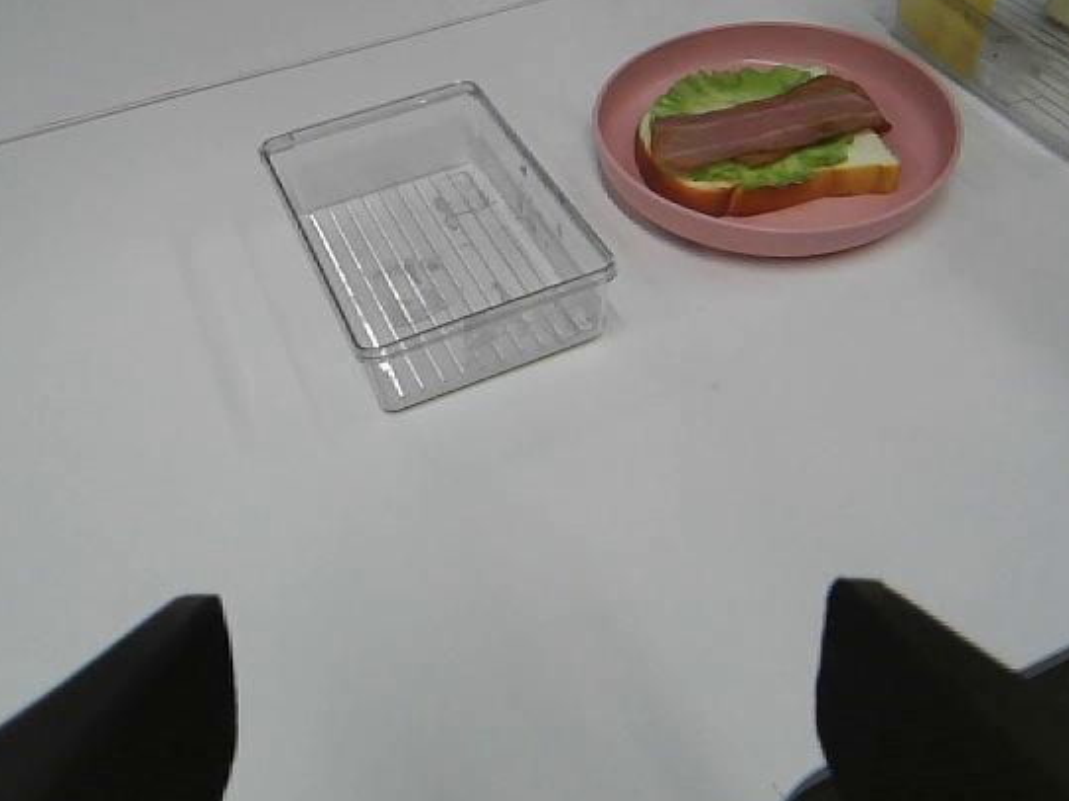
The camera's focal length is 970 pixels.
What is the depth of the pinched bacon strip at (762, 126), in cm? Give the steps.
Physical size ≈ 13.1 cm
Opposite edges: (653, 155), (871, 99)
Size in pixels = √((871 − 653)² + (155 − 99)²) = 225 px
Distance from the camera = focal length × physical size ÷ size in pixels = 970 × 13.1 ÷ 225 = 56.5 cm
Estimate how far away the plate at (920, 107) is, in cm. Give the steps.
Physical size ≈ 20.4 cm
Opposite edges: (596, 139), (959, 139)
Size in pixels = 959 − 596 = 363 px
Distance from the camera = focal length × physical size ÷ size in pixels = 970 × 20.4 ÷ 363 = 54.5 cm
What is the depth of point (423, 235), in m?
0.563
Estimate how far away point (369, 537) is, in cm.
42.8
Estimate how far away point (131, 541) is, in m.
0.433
